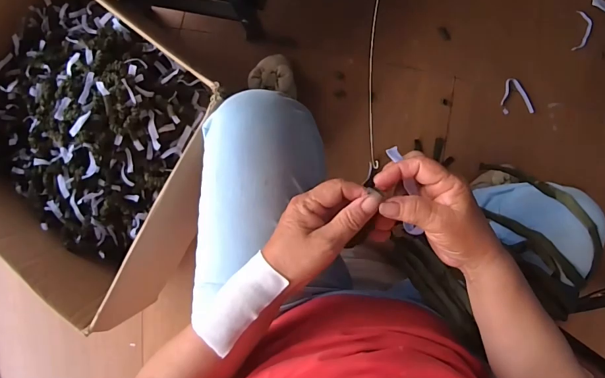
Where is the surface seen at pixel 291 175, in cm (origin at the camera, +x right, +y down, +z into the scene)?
(-1.0, -1.3, 40.3)

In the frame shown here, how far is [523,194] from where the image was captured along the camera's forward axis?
0.470m

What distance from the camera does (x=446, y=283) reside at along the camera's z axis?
457mm

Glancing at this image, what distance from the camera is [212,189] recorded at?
1.346ft

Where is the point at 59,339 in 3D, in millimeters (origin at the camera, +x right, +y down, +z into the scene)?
(-619, 397, 848)

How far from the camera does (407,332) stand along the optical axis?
35.4cm

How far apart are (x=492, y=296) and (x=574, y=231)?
0.506 ft

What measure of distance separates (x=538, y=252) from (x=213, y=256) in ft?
1.168

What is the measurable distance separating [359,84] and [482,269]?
0.546 metres

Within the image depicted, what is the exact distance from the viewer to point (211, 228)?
0.423 metres

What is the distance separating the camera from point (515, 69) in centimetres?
76.9

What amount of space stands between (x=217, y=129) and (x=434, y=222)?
8.95 inches

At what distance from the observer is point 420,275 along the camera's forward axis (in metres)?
0.483

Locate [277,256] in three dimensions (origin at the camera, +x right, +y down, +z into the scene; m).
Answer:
(-0.021, 0.056, 0.334)

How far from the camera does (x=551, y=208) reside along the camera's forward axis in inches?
16.31

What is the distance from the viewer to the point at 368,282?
59.0 centimetres
